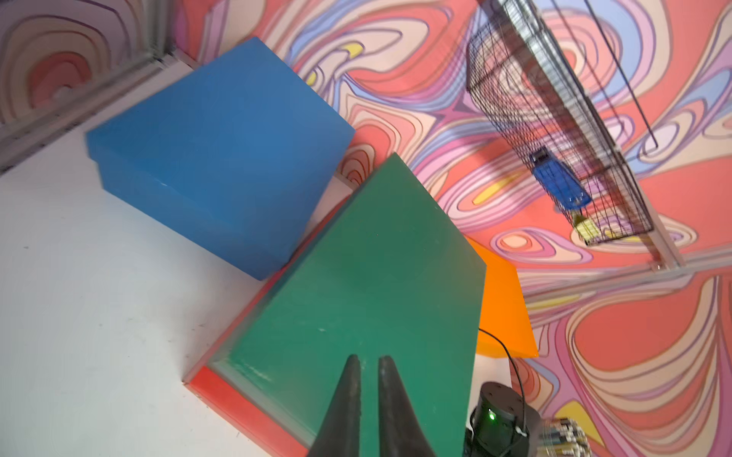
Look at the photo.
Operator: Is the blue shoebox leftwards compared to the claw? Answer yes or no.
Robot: Yes
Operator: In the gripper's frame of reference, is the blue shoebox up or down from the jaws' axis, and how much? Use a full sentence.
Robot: Aligning the fingers with the blue shoebox, as seen in the wrist camera, takes a vertical move of 0.3 inches up.
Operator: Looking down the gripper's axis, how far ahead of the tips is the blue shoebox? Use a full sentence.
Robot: Moving straight along its axis, the tool tip reaches the level of the blue shoebox after 11.5 inches.
